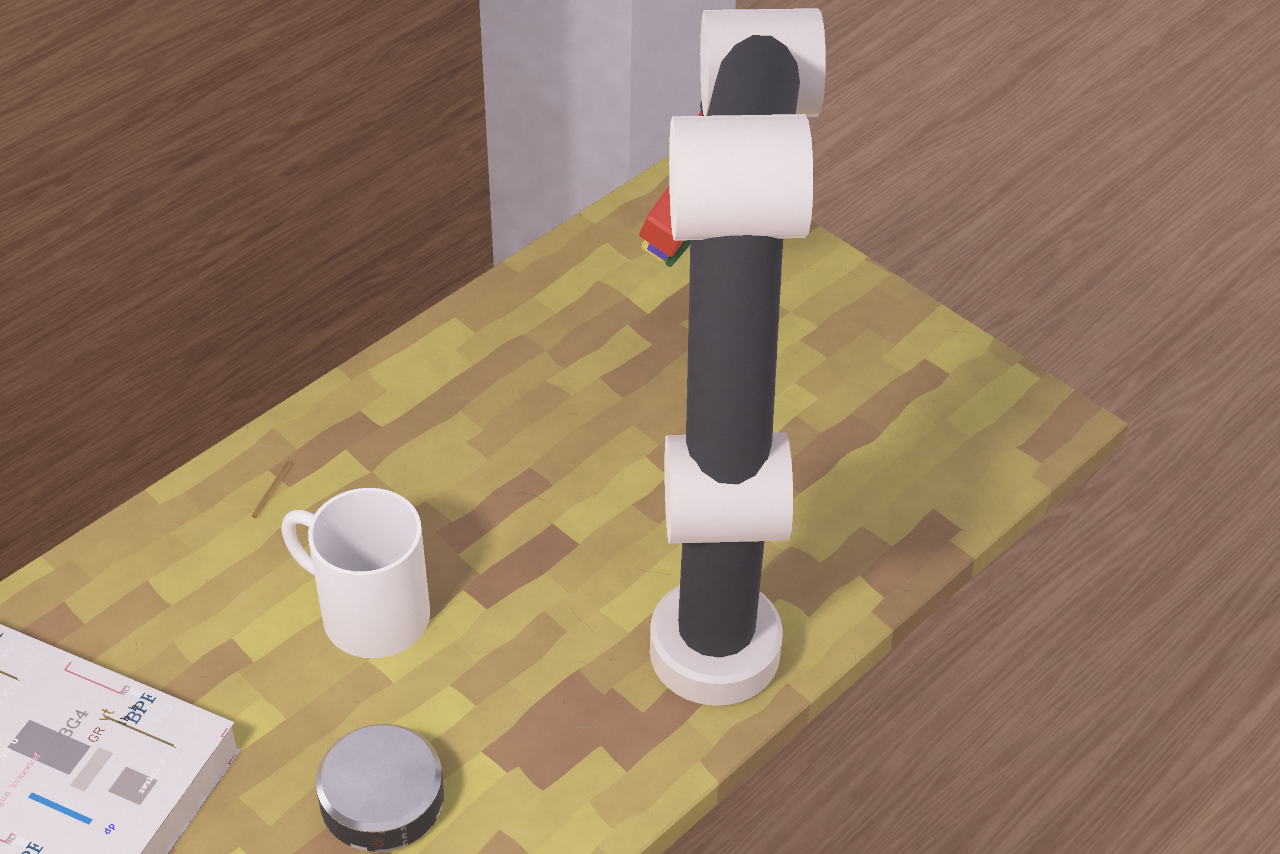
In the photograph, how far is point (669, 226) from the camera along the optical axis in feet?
4.698

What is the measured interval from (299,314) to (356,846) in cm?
85.5

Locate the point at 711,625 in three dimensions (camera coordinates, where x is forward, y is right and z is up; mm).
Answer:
(1347, 50, -139)

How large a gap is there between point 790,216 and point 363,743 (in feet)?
1.574

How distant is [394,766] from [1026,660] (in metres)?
1.287

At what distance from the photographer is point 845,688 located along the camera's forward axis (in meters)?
1.429

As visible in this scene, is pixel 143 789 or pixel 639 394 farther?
pixel 639 394

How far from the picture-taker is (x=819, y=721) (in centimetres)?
235.1

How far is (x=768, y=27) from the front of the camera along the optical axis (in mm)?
1298

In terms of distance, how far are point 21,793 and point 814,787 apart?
1190 millimetres

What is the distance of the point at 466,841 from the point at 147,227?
761 millimetres

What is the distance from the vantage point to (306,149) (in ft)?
6.241

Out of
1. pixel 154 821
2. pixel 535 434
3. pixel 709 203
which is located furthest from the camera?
pixel 535 434

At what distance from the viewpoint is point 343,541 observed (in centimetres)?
141.9

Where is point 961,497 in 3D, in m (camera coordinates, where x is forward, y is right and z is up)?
(1.524, 0.254, -0.056)

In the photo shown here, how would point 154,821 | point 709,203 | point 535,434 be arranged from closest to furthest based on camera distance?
1. point 709,203
2. point 154,821
3. point 535,434

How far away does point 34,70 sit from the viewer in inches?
63.36

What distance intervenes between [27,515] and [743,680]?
2.839ft

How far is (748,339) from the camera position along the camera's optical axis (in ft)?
3.876

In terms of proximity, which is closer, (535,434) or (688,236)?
(688,236)

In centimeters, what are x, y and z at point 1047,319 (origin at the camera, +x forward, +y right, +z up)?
(283.0, 59.8, 15.8)

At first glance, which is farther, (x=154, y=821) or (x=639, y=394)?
(x=639, y=394)

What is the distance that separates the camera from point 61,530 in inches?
76.63
